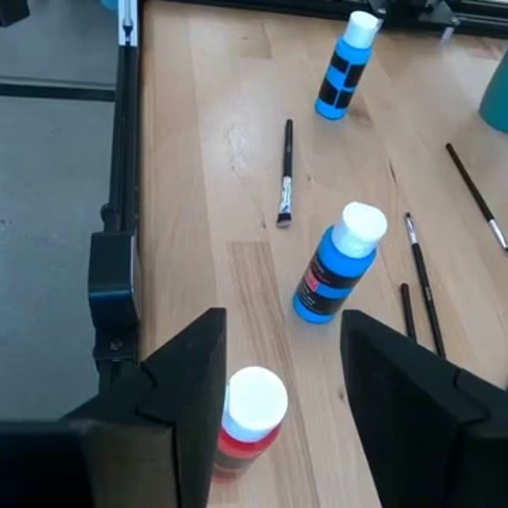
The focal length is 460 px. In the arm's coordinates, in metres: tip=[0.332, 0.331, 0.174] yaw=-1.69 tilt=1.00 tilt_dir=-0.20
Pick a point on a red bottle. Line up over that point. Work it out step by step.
Red bottle: at (247, 418)
Going straight down, the gripper lands at: (241, 437)
Error right in the picture ≈ 0.001 m
Error up in the picture ≈ 0.005 m
Picture right, in the arm's axes = (cos(yaw), sin(yaw)) = (cos(-1.69), sin(-1.69)) = (-0.119, -0.993)
Picture up, in the arm's axes = (-sin(yaw), cos(yaw)) = (0.993, -0.119)
Move = error right · picture right + error up · picture up = 0.001 · (-0.119, -0.993) + 0.005 · (0.993, -0.119) = (0.005, -0.002) m
Target = tip + move = (0.332, 0.331) + (0.005, -0.002) = (0.337, 0.329) m
Length of the move = √(0.005² + (-0.002)²) = 0.005 m
Lined up already (within 0.02 m)? 0.005 < 0.02, so yes
